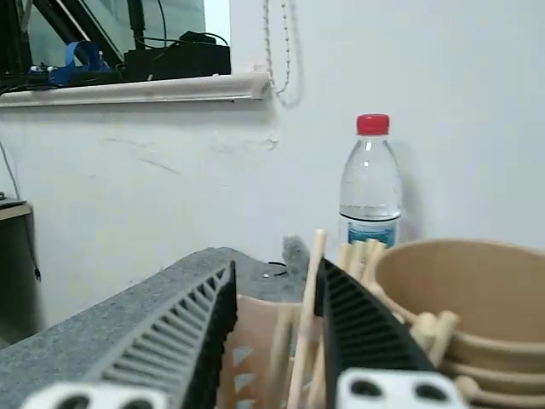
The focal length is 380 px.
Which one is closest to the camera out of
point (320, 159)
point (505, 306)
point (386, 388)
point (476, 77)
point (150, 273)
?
point (386, 388)

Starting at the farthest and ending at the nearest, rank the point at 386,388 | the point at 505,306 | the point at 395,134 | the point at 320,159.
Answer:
the point at 320,159
the point at 395,134
the point at 505,306
the point at 386,388

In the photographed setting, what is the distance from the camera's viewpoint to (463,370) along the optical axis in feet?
0.330

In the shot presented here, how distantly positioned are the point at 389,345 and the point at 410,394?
0.060 feet

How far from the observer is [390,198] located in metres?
0.388

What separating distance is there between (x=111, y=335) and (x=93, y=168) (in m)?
0.437

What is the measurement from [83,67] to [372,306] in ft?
2.708

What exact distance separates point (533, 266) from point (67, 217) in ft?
2.914

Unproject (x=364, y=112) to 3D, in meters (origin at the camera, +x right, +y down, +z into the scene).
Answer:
(0.110, -0.110, 0.454)

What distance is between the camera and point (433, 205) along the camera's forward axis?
0.435m

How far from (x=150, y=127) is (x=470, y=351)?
2.063 feet

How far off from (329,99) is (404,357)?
0.423 metres

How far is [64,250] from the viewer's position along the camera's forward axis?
34.94 inches

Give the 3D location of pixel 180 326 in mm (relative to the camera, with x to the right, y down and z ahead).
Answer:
(-22, 30, 94)

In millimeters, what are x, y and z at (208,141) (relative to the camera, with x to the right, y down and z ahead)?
(-96, -99, 588)

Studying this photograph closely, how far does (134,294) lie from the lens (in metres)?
0.502

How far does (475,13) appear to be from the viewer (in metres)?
0.375

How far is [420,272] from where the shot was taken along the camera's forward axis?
168 mm

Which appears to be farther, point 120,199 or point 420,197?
point 120,199

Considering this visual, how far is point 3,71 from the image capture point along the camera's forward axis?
1.042 m

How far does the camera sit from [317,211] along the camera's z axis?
1.692 ft

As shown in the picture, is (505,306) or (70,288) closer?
(505,306)

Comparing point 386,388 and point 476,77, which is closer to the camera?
point 386,388
